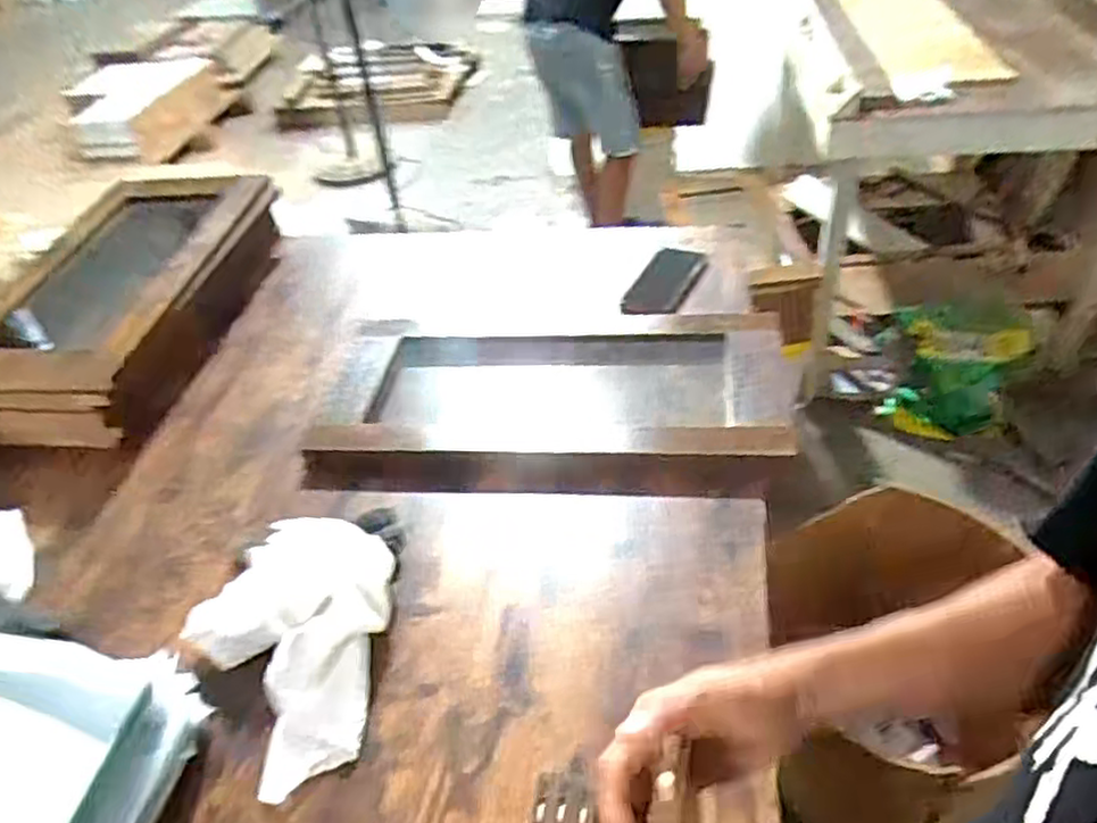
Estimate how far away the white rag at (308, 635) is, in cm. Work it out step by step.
Opposite edges: (328, 517), (263, 804)
Physical span ≈ 27.0 cm
Apparent span = sqrt((328 - 263)^2 + (804 - 517)^2) = 294 px
Focal length ≈ 780 px
Depth = focal length * physical span / apparent span = 780 * 27.0 / 294 = 71.6 cm
